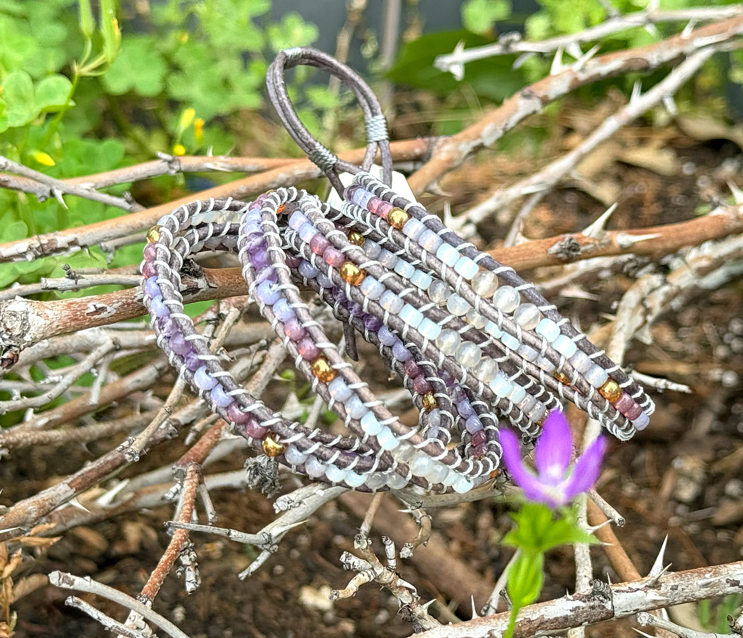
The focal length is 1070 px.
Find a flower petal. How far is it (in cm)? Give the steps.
Location: (522, 470)
Edges: (500, 431), (550, 506)
Apparent span = √((550 − 500)² + (506 − 431)²) = 90 px
Real span ≈ 1.4 cm
Distance = focal length × real span ÷ apparent span = 1070 × 1.4 ÷ 90 = 16.6 cm
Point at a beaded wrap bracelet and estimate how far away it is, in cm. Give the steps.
Location: (390, 308)
Edges: (174, 211), (628, 438)
Apparent span = √((628 − 174)² + (438 − 211)²) = 508 px
Real span ≈ 9.5 cm
Distance = focal length × real span ÷ apparent span = 1070 × 9.5 ÷ 508 = 20.0 cm
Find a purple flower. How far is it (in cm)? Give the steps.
Location: (553, 463)
Edges: (503, 457), (599, 469)
Apparent span = √((599 − 503)² + (469 − 457)²) = 97 px
Real span ≈ 1.5 cm
Distance = focal length × real span ÷ apparent span = 1070 × 1.5 ÷ 97 = 16.5 cm
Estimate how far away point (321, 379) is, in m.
0.187
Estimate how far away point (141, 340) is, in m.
0.259
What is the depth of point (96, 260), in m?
0.262
